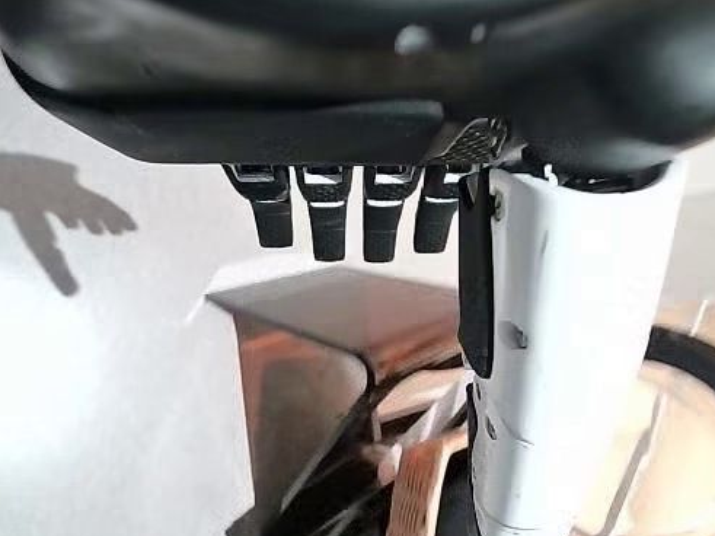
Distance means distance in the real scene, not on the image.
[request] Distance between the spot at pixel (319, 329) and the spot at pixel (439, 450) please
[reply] around 16.9 cm
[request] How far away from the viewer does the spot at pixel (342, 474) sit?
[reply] around 84.3 cm
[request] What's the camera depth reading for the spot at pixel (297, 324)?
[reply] around 51.6 cm
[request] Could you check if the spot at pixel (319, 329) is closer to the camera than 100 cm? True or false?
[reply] true
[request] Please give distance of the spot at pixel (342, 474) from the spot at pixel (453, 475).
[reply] around 44.6 cm
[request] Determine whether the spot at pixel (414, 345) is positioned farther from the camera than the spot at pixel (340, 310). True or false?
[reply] false
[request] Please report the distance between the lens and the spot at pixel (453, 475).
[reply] around 44.9 cm
